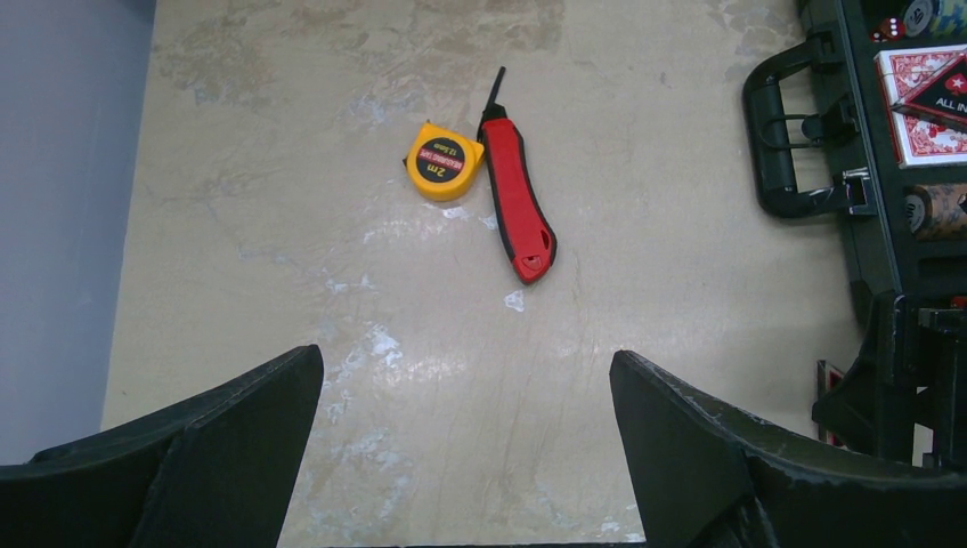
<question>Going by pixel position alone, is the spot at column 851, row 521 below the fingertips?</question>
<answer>Yes.</answer>
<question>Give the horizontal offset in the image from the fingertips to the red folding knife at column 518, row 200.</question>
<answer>30 millimeters right.</answer>
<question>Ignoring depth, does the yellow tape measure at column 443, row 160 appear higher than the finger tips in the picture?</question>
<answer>Yes.</answer>
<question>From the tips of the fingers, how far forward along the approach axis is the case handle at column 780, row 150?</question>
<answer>Around 250 millimeters.</answer>
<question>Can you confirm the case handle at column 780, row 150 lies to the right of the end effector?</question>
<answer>Yes.</answer>
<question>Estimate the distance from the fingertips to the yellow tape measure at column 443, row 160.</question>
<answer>Around 281 millimeters.</answer>
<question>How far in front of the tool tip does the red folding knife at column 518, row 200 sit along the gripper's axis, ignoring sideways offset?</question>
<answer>Around 225 millimeters.</answer>
